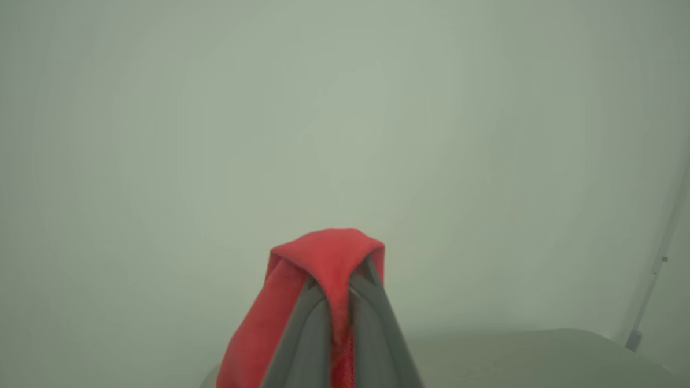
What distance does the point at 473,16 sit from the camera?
67.6 centimetres

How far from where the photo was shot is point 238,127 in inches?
23.33

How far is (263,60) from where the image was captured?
1.907ft

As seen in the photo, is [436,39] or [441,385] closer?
[441,385]

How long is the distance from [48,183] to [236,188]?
1.145 feet

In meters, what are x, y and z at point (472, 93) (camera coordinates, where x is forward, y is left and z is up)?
(0.711, -0.310, 0.243)

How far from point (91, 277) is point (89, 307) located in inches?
2.82

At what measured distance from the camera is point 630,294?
0.94 metres

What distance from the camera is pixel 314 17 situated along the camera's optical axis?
58.8 cm

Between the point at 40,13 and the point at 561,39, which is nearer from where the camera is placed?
the point at 40,13

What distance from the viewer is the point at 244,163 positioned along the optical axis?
0.61 m

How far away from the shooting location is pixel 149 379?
2.055 ft

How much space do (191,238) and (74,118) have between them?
0.31 meters

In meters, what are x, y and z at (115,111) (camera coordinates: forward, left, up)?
(0.530, 0.435, 0.158)

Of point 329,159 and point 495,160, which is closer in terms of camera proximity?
point 329,159

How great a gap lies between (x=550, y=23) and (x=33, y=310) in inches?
53.39

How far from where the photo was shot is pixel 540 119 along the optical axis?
778 mm

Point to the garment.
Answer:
(328, 251)
